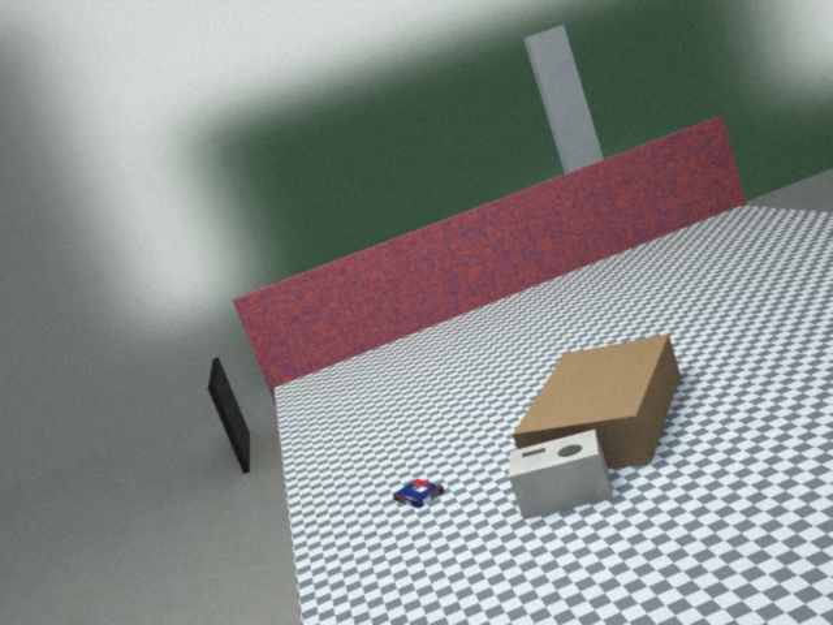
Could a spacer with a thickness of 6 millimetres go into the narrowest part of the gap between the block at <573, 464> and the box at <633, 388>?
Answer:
No.
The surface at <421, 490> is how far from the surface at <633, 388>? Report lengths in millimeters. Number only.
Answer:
279
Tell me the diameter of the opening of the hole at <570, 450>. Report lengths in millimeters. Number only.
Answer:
27
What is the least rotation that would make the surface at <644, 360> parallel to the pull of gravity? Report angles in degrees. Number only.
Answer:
90
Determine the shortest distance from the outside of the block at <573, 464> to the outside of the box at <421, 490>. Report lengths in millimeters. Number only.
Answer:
113
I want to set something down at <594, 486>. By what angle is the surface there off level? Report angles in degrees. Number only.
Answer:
90
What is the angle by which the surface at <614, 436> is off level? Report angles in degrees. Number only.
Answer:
90
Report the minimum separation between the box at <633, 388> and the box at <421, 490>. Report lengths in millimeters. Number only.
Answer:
106
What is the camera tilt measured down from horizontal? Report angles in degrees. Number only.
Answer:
12
